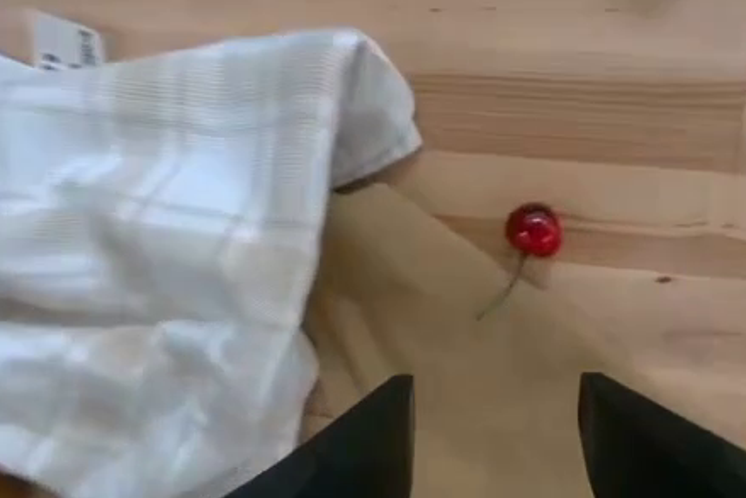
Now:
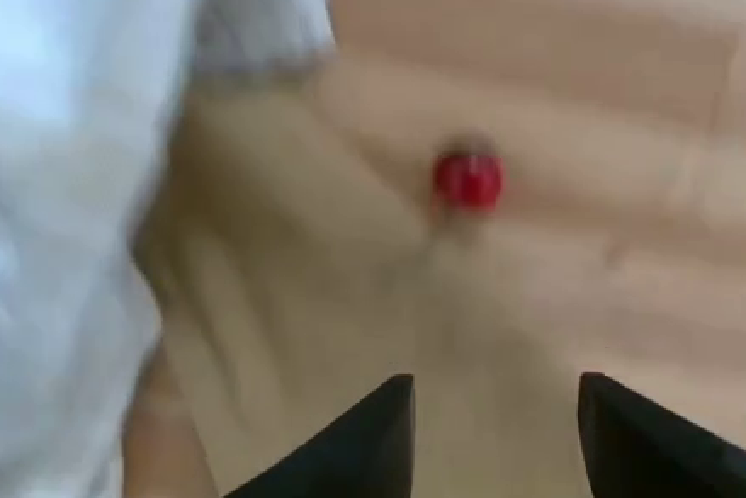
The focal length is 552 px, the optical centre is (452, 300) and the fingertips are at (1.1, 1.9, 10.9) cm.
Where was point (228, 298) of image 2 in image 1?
[363, 342]
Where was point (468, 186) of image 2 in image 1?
[532, 235]
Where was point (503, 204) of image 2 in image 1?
[566, 247]
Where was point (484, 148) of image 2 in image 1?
[546, 205]
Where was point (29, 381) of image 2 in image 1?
[245, 415]
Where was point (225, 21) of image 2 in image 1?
[345, 147]
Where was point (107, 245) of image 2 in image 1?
[293, 321]
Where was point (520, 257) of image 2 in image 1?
[585, 287]
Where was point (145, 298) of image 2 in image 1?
[307, 349]
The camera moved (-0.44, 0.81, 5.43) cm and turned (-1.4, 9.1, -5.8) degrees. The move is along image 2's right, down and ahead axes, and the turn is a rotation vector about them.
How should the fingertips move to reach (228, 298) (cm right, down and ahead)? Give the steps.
Match in image 1: (363, 342)
Lens distortion: small
Corrected for the turn = (363, 342) rotated by (1.4, -9.1, 5.8) degrees = (267, 316)
Disparity in x = 267 - 228 = 39 px
Pixels from centre = 267 - 452 = -185 px
Depth = (focal length × move right - pixels from centre × move ahead) / disparity = (552 × (-0.44) - (-185) × 5.43) / 39 = (-242.88 - (-1004.55)) / 39 = 761.67 / 39 = 19.5 cm
Right of the camera = (x - centre x) × depth / focal length = (228 - 452) × 19.5 / 552 = -7.9 cm
Down from the camera = (y - centre y) × depth / focal length = (298 - 300) × 19.5 / 552 = -0.1 cm
From the fingertips = (right, down, depth) - fingertips = (-7.9, -0.1, 19.5) - (1.1, 1.9, 10.9) = (-9.0, -2.0, 8.6) cm
If I closed now, would that point be between the fingertips? no
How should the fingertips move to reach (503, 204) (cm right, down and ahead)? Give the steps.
Match in image 1: (566, 247)
Lens distortion: small
Corrected for the turn = (566, 247) rotated by (1.4, -9.1, 5.8) degrees = (482, 242)
Disparity in y = 242 - 204 = 38 px
Pixels from centre = 242 - 300 = -58 px
Depth = (focal length × move down - pixels from centre × move ahead) / disparity = (552 × 0.81 - (-58) × 5.43) / 38 = (447.12 - (-314.94)) / 38 = 762.06 / 38 = 20.1 cm
Right of the camera = (x - centre x) × depth / focal length = (503 - 452) × 20.1 / 552 = 1.9 cm
Down from the camera = (y - centre y) × depth / focal length = (204 - 300) × 20.1 / 552 = -3.5 cm
From the fingertips = (right, down, depth) - fingertips = (1.9, -3.5, 20.1) - (1.1, 1.9, 10.9) = (0.8, -5.4, 9.2) cm
If I closed now, would that point be between the fingertips? no
